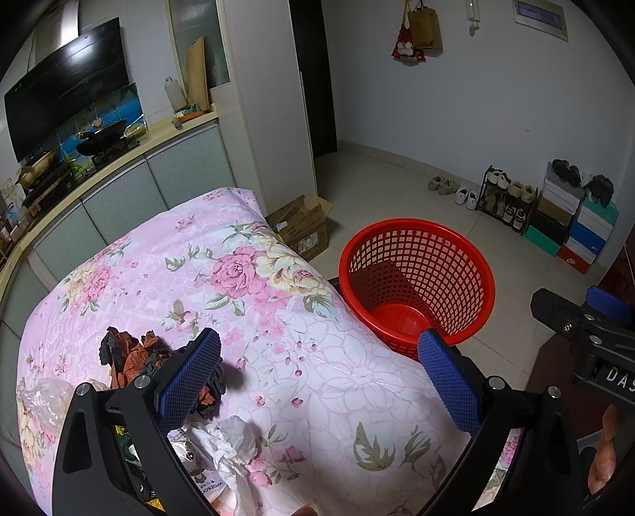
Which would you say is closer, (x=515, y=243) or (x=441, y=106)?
(x=515, y=243)

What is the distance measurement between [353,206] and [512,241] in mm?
1092

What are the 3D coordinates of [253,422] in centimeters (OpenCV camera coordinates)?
(-5.1, 13.0, 16.4)

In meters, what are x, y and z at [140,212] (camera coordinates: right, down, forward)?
(-0.820, -0.237, 0.907)

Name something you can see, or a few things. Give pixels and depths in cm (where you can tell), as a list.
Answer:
- kitchen counter (104, 173)
- pink floral cloth (222, 302): 25.9 cm
- clear plastic bag (44, 401)
- crumpled black-and-orange wrapper (131, 353): 15.7 cm
- empty red mesh basket (417, 278)
- shoe rack (508, 199): 119.9 cm

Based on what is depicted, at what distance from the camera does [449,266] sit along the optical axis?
0.345m

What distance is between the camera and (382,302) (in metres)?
0.454

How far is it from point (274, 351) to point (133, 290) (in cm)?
24.9

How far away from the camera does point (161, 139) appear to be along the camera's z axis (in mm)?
816

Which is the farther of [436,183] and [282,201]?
[436,183]

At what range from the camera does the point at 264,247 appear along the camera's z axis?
12.34 inches

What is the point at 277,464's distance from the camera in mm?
139

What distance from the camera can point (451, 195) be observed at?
5.135 ft

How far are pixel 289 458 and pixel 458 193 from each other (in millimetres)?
1796

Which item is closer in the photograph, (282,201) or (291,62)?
(291,62)

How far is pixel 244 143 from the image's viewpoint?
905 millimetres

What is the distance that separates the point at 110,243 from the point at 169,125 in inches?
28.21

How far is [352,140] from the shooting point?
7.247 ft
